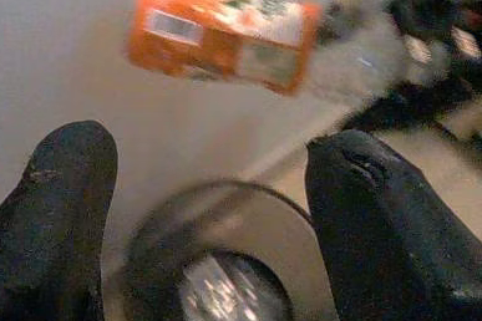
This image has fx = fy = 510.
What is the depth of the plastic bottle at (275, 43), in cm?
23.9
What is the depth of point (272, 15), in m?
0.243
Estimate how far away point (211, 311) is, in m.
0.775
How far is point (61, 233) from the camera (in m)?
0.067
